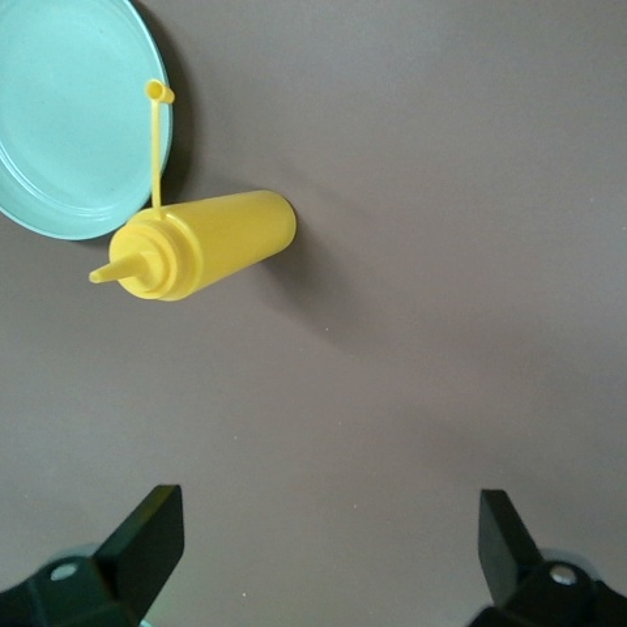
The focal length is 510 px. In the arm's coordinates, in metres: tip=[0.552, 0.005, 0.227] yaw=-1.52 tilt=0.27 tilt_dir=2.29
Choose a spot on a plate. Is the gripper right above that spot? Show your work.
Plate: at (52, 119)
Spot straight below the gripper: (415, 313)
Offset right in the picture ≈ -0.284 m
Offset up in the picture ≈ 0.144 m
Picture right, in the arm's axes = (cos(yaw), sin(yaw)) = (cos(-1.52), sin(-1.52)) = (0.051, -0.999)
Picture up, in the arm's axes = (-sin(yaw), cos(yaw)) = (0.999, 0.051)
Move = offset right * picture right + offset up * picture up = -0.284 * (0.051, -0.999) + 0.144 * (0.999, 0.051) = (0.129, 0.291) m
Target = tip + move = (0.552, 0.005) + (0.129, 0.291) = (0.681, 0.296) m
Distance to move = sqrt(0.129^2 + 0.291^2) = 0.318 m
Lined up (within 0.02 m)? 0.318 >= 0.02, so no
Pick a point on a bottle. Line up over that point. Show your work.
Bottle: at (204, 244)
Spot straight below the gripper: (415, 313)
Offset right in the picture ≈ -0.094 m
Offset up in the picture ≈ 0.067 m
Picture right, in the arm's axes = (cos(yaw), sin(yaw)) = (cos(-1.52), sin(-1.52)) = (0.051, -0.999)
Picture up, in the arm's axes = (-sin(yaw), cos(yaw)) = (0.999, 0.051)
Move = offset right * picture right + offset up * picture up = -0.094 * (0.051, -0.999) + 0.067 * (0.999, 0.051) = (0.062, 0.097) m
Target = tip + move = (0.552, 0.005) + (0.062, 0.097) = (0.614, 0.102) m
Distance to move = sqrt(0.062^2 + 0.097^2) = 0.115 m
Lined up already (within 0.02 m)? 0.115 >= 0.02, so no
